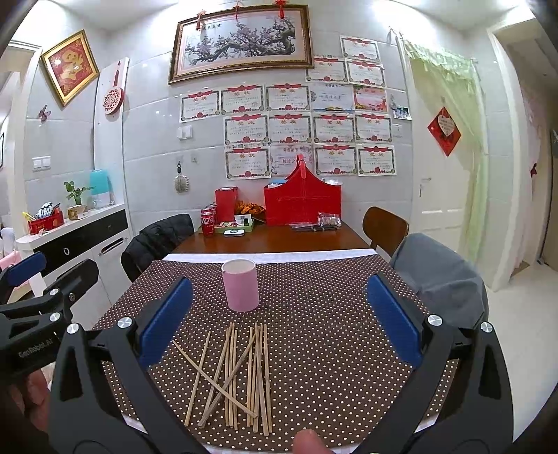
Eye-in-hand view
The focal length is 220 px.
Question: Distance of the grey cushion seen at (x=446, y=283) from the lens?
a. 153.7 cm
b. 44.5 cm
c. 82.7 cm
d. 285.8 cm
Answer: b

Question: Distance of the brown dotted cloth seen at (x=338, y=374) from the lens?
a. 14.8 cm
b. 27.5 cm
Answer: b

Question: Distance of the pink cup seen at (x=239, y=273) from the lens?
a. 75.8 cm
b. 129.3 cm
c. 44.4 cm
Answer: c

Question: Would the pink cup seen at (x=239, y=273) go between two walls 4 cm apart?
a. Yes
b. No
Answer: b

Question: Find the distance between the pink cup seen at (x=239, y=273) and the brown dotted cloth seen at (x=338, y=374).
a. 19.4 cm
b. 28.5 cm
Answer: b

